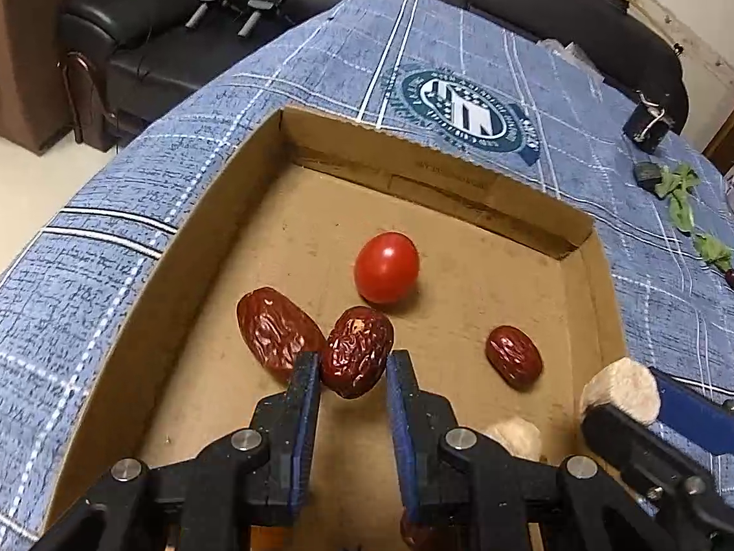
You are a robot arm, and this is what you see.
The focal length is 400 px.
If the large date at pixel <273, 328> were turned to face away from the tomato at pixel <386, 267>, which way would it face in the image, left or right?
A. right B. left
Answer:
B. left
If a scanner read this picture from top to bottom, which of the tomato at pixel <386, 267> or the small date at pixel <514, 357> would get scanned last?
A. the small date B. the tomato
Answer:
A. the small date
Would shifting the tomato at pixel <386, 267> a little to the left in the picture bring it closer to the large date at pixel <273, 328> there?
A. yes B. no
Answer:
A. yes
